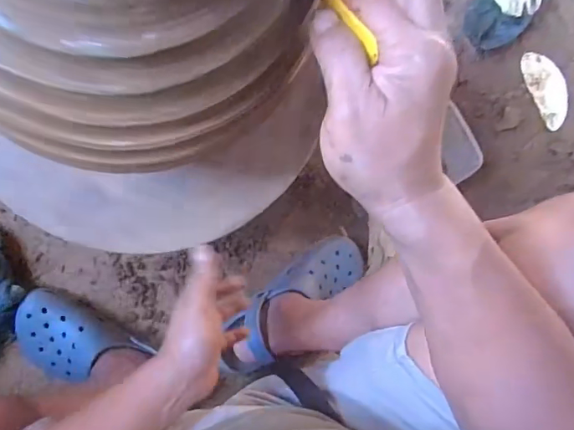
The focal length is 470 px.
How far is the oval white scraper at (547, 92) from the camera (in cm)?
82.3
